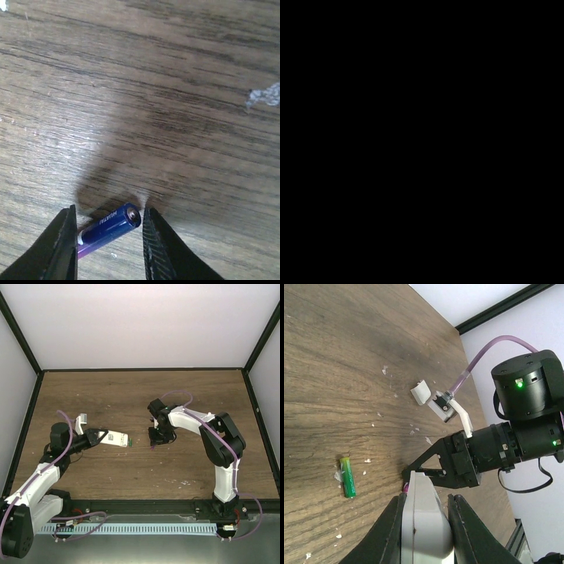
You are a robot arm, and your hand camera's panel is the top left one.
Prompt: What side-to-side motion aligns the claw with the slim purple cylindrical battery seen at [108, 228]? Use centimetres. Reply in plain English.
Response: The left/right displacement of the slim purple cylindrical battery seen at [108, 228] relative to the tool tip is 0.4 cm to the left.

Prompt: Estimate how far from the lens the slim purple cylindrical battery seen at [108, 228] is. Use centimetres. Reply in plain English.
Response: Along the camera's viewing axis, the slim purple cylindrical battery seen at [108, 228] is 9.1 cm out.

